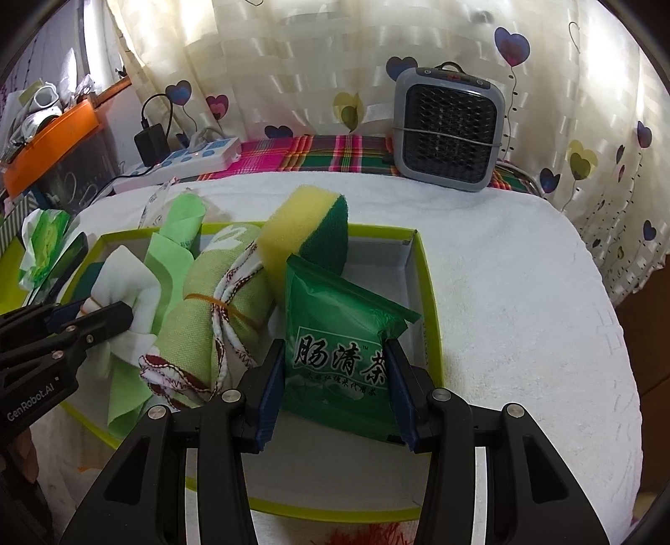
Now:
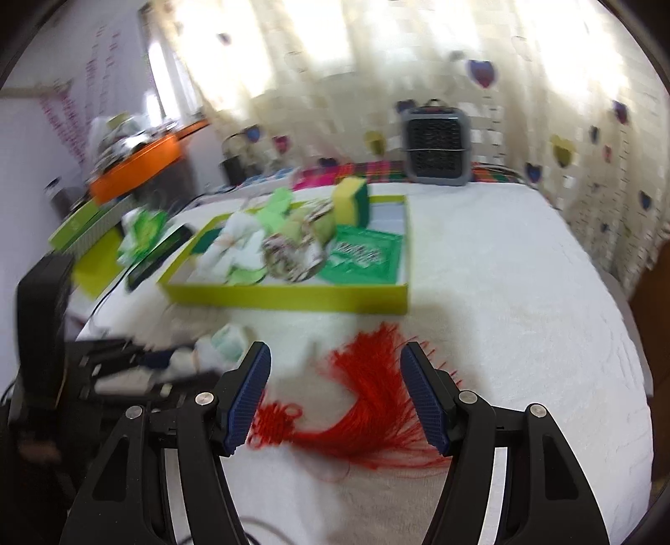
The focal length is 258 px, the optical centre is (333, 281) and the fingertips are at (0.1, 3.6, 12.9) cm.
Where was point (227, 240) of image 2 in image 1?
[99, 308]
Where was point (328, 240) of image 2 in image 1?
[269, 314]
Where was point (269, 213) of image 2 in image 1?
[168, 241]
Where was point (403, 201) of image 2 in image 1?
[411, 239]
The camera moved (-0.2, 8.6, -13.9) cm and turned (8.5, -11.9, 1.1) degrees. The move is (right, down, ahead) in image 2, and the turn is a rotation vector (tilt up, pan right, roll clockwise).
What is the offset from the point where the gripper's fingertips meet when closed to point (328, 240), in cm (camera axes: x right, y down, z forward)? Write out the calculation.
Same point in image 1: (269, 314)
Lens distortion: small
Without the rotation = (269, 314) rotated by (-8.5, 11.9, -1.1) degrees = (324, 353)
Disparity in y = 353 - 240 = 113 px
Pixels from centre = 353 - 281 = 72 px
Depth = (focal length * move down - pixels from centre * move ahead) / disparity = (258 * 8.6 - 72 * (-13.9)) / 113 = (2218.8 - (-1000.8)) / 113 = 3219.6 / 113 = 28.5 cm
Right of the camera = (x - centre x) * depth / focal length = (328 - 333) * 28.5 / 258 = -0.6 cm
Down from the camera = (y - centre y) * depth / focal length = (240 - 281) * 28.5 / 258 = -4.5 cm
From the fingertips = (right, down, depth) - fingertips = (-0.6, -4.5, 28.5) - (0.1, 3.6, 12.9) = (-0.7, -8.1, 15.6) cm
Between the fingers? no
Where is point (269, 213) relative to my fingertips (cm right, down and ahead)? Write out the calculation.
Same point in image 1: (168, 241)
Lens distortion: large, but it mostly cancels out here
Without the rotation = (168, 241) rotated by (-8.5, 11.9, -1.1) degrees = (236, 284)
Disparity in y = 284 - 213 = 71 px
Pixels from centre = 284 - 281 = 3 px
Depth = (focal length * move down - pixels from centre * move ahead) / disparity = (258 * 8.6 - 3 * (-13.9)) / 71 = (2218.8 - (-41.7)) / 71 = 2260.5 / 71 = 31.8 cm
Right of the camera ~ -8.2 cm
Down from the camera ~ -8.8 cm
From the fingertips = (right, down, depth) - fingertips = (-8.2, -8.8, 31.8) - (0.1, 3.6, 12.9) = (-8.3, -12.4, 18.9) cm
Between the fingers? no
